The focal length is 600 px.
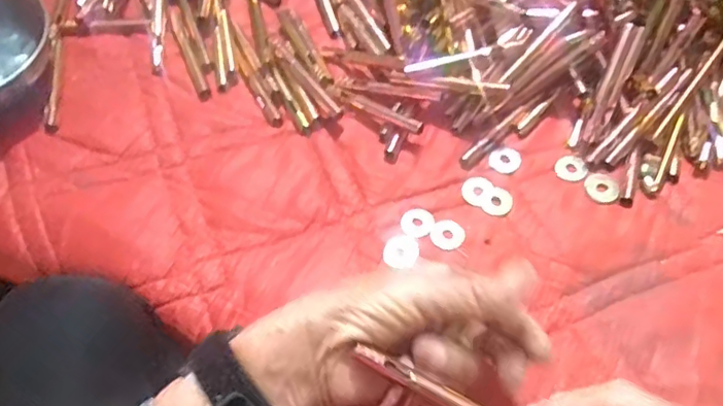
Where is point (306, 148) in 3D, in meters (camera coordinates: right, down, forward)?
(-0.041, -0.041, 0.447)

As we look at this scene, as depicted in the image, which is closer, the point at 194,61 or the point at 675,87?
the point at 675,87

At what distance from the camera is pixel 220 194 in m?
0.430

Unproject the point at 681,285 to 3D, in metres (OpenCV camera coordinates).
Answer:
(0.208, 0.054, 0.387)

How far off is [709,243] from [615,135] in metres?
0.096

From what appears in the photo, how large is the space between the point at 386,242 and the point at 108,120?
0.235 metres

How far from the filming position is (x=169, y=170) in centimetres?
44.0

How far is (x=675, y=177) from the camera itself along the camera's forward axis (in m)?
0.427

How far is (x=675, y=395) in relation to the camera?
0.347 meters

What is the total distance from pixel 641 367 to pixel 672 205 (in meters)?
0.124

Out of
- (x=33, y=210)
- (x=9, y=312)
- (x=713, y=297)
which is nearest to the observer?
(x=9, y=312)

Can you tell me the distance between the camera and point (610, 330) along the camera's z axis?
0.372 metres

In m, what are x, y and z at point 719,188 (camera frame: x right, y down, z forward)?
(0.254, -0.011, 0.424)

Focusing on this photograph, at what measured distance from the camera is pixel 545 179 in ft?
1.411

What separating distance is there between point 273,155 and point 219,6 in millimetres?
154

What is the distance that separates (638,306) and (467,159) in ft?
0.492

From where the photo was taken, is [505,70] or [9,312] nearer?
[9,312]

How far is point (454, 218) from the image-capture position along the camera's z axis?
1.363ft

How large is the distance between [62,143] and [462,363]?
1.119ft

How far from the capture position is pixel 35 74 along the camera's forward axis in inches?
17.62

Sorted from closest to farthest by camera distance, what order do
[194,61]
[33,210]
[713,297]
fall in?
[713,297] < [33,210] < [194,61]

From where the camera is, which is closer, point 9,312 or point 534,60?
point 9,312

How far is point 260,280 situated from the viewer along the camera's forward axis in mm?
388
